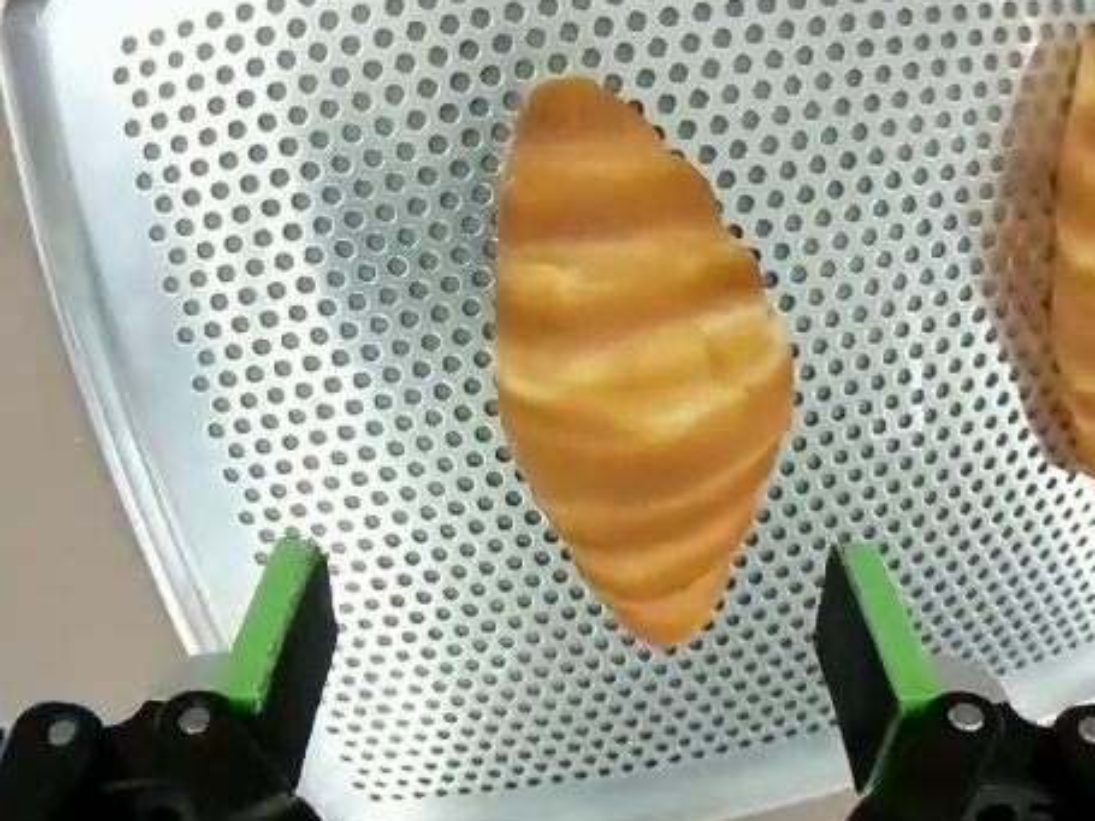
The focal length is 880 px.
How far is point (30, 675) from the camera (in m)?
0.25
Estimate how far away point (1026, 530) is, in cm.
25.5
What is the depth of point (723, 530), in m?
0.20
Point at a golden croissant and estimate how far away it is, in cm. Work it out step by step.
Location: (641, 345)
Opposite edges: (496, 361), (788, 361)
Span in pixels = 788 - 496 = 292 px
Actual span ≈ 6.5 cm
Depth = focal length · actual span / span in pixels = 880 · 6.5 / 292 = 19.6 cm
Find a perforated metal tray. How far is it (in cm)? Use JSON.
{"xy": [263, 85], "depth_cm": 20.1}
